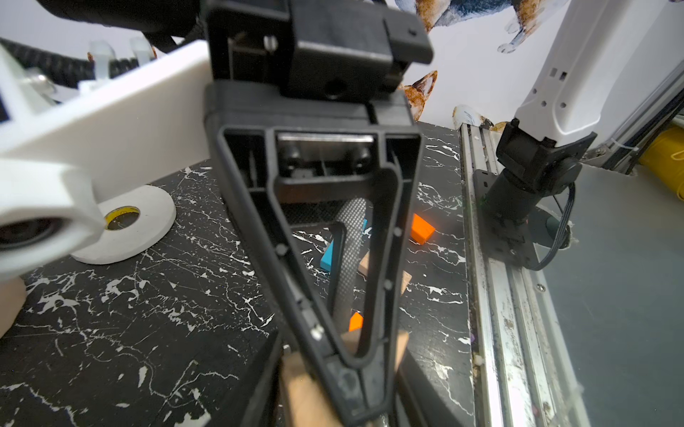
Let me know the depth of the white tape roll at (125,225).
A) 32 centimeters
B) 22 centimeters
Answer:
A) 32 centimeters
Tell me the distance from the camera to the spot at pixel (147,324).
A) 24 centimeters
B) 3 centimeters
C) 6 centimeters
D) 12 centimeters
Answer:
A) 24 centimeters
Say which is nearer to the lens: the spot at pixel (502,31) or the spot at pixel (369,378).
A) the spot at pixel (369,378)
B) the spot at pixel (502,31)
Answer:
A) the spot at pixel (369,378)
From this vantage point, how far off is the spot at pixel (465,331)?
A) 49 centimeters
B) 15 centimeters
C) 27 centimeters
D) 90 centimeters
Answer:
C) 27 centimeters
Is the spot at pixel (376,69) more distant from the camera than 4 centimeters?
A) Yes
B) No
Answer:
A) Yes
What's the camera depth reading for the spot at pixel (476,399)?
A) 54 centimeters
B) 23 centimeters
C) 35 centimeters
Answer:
B) 23 centimeters
Does the spot at pixel (478,110) lie beyond 30 centimeters of the camera?
A) Yes
B) No
Answer:
A) Yes
